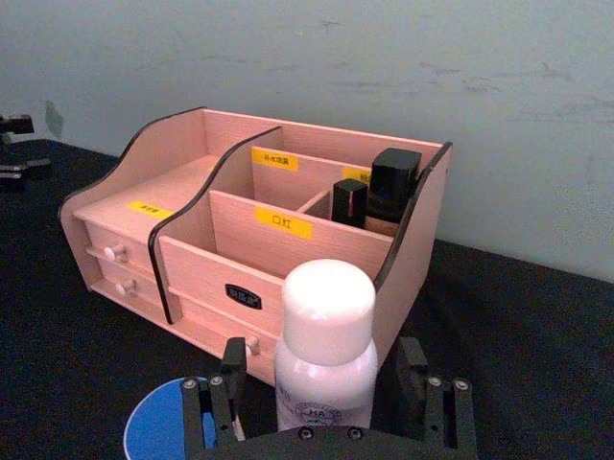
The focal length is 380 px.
I want to know how far pixel (x=220, y=180) is from the camera. In centimetres, please. Just the number. 32.0
Order the blocky square cap at pixel (x=393, y=187) and the tiered storage box at pixel (x=145, y=183) by distance to the camera: which is closest? blocky square cap
I need to know: is the white bottle at pixel (x=325, y=335) over 7 centimeters from the camera? Return a boolean. true
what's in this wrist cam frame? A white capped bottle sits at the gripper in front of a light wooden desktop organizer with drawers and yellow labels, all on a black surface against a pale wall.
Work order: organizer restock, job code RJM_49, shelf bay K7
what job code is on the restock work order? The job code is RJM_49.
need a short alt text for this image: Gripper at a bottle by a wooden organizer
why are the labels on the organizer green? They're yellow, not green.
